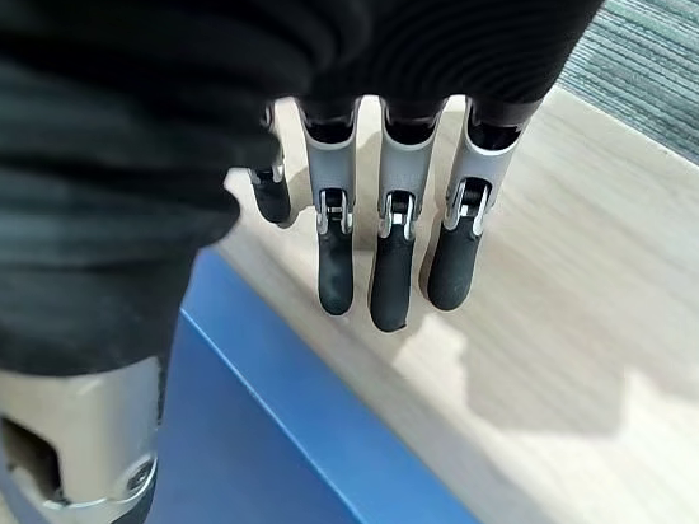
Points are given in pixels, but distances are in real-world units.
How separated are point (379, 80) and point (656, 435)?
0.539 feet

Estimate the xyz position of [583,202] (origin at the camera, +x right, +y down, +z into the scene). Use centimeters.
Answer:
(8.8, -2.2, 16.0)

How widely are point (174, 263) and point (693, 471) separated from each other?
0.194 meters

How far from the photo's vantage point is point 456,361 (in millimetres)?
173

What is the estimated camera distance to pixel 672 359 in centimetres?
15.1

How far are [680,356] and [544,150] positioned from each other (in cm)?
9.0

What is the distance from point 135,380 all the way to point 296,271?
13.8 cm

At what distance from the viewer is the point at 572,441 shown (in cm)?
16.0

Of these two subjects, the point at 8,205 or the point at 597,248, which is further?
the point at 597,248

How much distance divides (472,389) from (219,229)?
14.4 cm

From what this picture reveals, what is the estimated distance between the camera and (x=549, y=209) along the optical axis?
6.45 inches

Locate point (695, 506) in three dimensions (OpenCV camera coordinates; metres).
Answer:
(0.128, 0.091, 0.148)

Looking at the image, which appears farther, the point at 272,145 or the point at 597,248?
the point at 597,248

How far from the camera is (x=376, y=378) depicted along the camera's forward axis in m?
0.180

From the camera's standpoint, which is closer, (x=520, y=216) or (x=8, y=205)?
(x=8, y=205)

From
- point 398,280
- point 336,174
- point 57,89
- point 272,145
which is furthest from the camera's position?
point 398,280

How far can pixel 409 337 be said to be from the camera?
178mm

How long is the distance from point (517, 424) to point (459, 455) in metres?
0.028

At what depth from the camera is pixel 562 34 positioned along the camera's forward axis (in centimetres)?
7.7

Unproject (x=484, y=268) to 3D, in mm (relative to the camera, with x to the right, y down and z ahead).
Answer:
(56, 3, 172)

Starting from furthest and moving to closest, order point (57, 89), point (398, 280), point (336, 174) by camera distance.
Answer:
point (398, 280)
point (336, 174)
point (57, 89)

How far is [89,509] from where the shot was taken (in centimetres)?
6.3

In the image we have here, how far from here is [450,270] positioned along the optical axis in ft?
0.504
